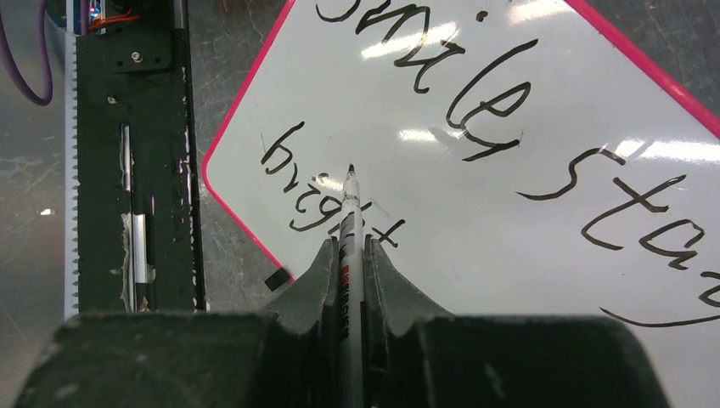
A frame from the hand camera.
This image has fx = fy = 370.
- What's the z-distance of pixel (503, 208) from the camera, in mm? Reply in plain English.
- The distance from the camera to pixel (503, 208) is 240 mm.
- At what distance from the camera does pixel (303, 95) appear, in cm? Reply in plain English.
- From the lens, pixel (303, 95) is about 28.0 cm away.
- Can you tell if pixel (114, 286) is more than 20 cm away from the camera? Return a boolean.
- True
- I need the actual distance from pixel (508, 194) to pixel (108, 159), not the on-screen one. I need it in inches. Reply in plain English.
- distance from pixel (508, 194) to pixel (108, 159) is roughly 15.3 in
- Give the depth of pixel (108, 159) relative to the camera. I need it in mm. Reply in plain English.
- Pixel (108, 159) lies at roughly 381 mm from the camera.
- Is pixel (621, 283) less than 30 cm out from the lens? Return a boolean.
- True
